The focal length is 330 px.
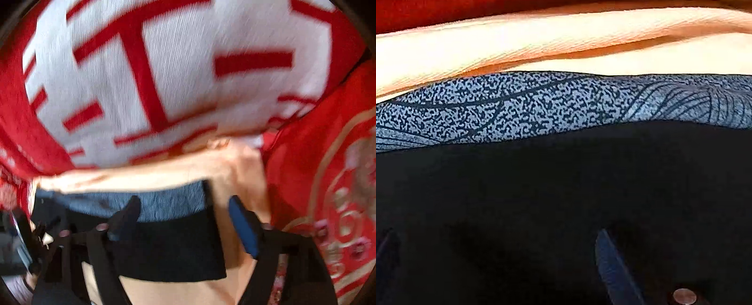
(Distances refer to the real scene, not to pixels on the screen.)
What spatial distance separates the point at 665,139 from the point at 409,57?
0.139 metres

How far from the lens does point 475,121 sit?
0.513 ft

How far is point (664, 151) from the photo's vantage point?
0.521 feet

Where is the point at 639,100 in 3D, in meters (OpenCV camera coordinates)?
(0.038, -0.025, 0.163)

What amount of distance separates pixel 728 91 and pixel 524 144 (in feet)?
0.385

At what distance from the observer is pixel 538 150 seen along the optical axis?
0.156 meters

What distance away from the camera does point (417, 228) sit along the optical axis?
144 millimetres

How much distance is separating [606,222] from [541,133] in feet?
0.170

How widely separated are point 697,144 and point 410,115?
0.486ft

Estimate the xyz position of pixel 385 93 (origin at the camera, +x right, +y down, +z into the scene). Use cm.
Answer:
(-9.5, -3.2, 15.6)

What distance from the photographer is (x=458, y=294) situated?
5.39 inches

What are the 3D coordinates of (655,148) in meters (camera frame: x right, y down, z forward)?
(0.045, -0.002, 0.159)

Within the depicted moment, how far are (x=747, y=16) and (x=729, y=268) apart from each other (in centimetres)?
14.2

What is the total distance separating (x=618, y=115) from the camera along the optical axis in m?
0.161

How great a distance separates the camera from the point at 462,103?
15.7 centimetres

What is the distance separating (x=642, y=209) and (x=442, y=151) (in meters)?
0.100

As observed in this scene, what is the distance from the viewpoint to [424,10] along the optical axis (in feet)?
0.501

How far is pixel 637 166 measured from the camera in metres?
0.156
